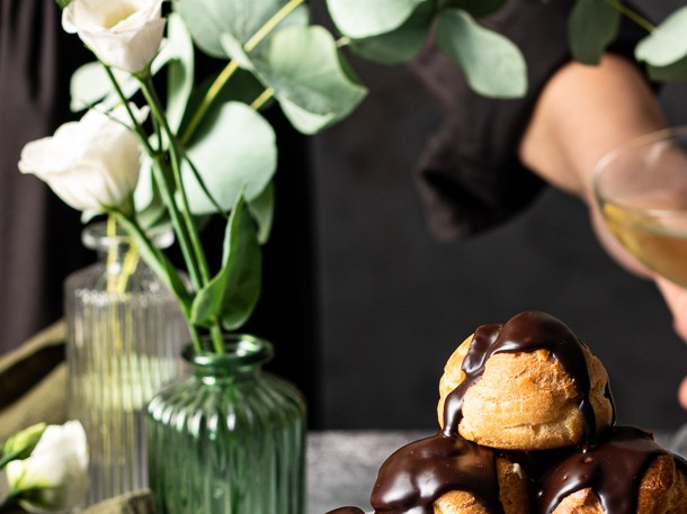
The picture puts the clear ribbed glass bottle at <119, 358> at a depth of one hundred nine centimetres.
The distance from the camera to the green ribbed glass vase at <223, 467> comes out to one hundred two centimetres.
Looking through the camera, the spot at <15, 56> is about one hundred thirty-two centimetres away.
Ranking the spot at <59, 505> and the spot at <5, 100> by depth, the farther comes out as the spot at <5, 100>.
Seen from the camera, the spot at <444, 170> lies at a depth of one hundred thirty-seven centimetres.
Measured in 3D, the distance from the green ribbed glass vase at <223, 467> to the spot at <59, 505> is seven centimetres.
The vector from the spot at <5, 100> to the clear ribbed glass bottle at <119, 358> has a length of twenty-nine centimetres.
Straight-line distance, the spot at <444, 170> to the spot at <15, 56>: twenty-three centimetres.
